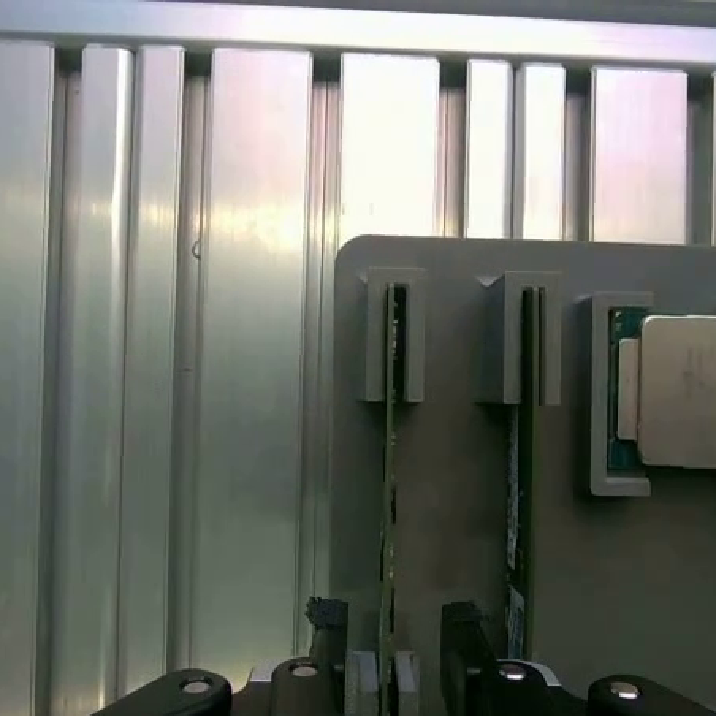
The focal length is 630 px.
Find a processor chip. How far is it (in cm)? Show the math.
Pixel: (700, 388)
Endpoints: (697, 468), (702, 316)
Apparent size = sqrt((702 - 697)^2 + (468 - 316)^2) = 152 px
Actual size ≈ 4.3 cm
Distance from the camera = focal length * actual size / apparent size = 630 * 4.3 / 152 = 17.8 cm
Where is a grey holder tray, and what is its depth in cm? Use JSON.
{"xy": [460, 525], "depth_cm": 18.5}
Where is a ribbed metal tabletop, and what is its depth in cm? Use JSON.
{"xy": [97, 396], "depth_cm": 19.1}
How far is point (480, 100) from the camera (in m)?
0.196
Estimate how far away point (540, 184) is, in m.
0.196
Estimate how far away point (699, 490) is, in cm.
18.7
